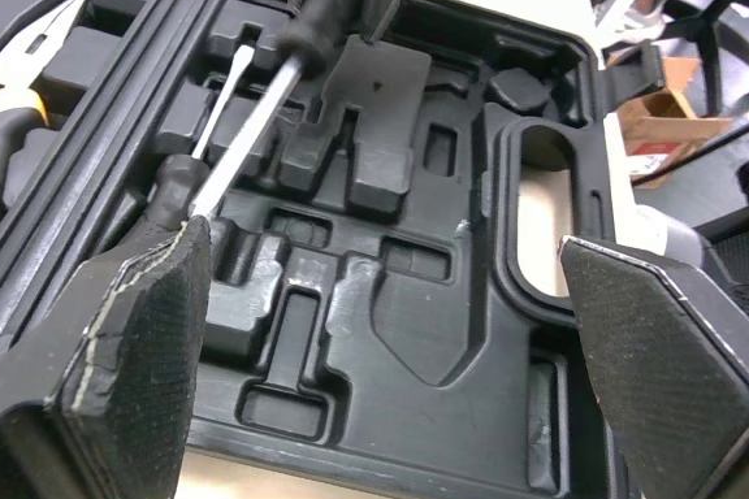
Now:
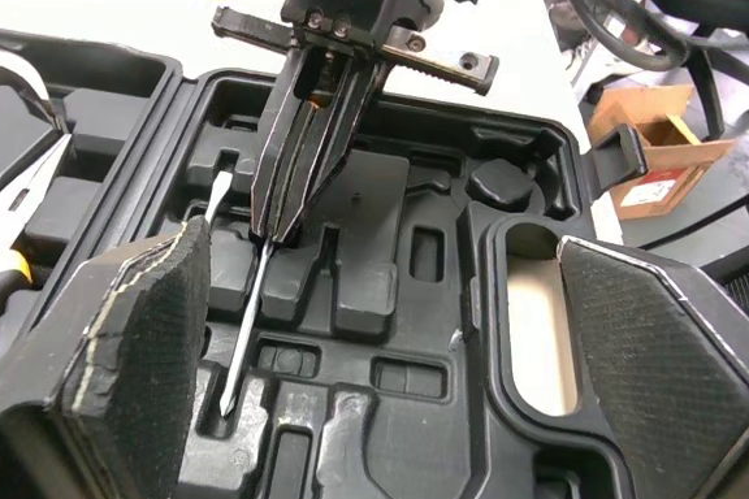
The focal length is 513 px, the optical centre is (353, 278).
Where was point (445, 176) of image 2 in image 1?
[464, 78]
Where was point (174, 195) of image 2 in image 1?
[194, 62]
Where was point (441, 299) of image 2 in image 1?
[450, 192]
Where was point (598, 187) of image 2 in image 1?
[614, 101]
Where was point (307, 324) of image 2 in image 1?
[321, 198]
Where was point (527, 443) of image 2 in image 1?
[525, 320]
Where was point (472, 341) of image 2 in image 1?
[480, 228]
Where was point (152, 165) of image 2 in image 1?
[174, 29]
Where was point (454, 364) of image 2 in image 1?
[459, 250]
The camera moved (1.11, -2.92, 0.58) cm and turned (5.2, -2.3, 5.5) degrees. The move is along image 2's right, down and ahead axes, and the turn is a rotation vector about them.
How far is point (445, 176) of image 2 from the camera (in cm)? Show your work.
Match in image 1: (464, 78)
Lens distortion: small
Corrected for the turn = (464, 78) rotated by (-5.2, 2.3, -5.5) degrees = (465, 118)
Disparity in y = 118 - 176 = -58 px
Pixels from centre = 118 - 278 = -160 px
Depth = (focal length * move down - pixels from centre * move ahead) / disparity = (513 * (-2.92) - (-160) * 0.58) / (-58) = (-1497.96 - (-92.8)) / (-58) = -1405.16 / (-58) = 24.2 cm
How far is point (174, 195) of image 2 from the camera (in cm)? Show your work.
Match in image 1: (194, 62)
Lens distortion: small
Corrected for the turn = (194, 62) rotated by (-5.2, 2.3, -5.5) degrees = (204, 131)
Disparity in y = 131 - 195 = -64 px
Pixels from centre = 131 - 278 = -147 px
Depth = (focal length * move down - pixels from centre * move ahead) / disparity = (513 * (-2.92) - (-147) * 0.58) / (-64) = (-1497.96 - (-85.26)) / (-64) = -1412.7 / (-64) = 22.1 cm
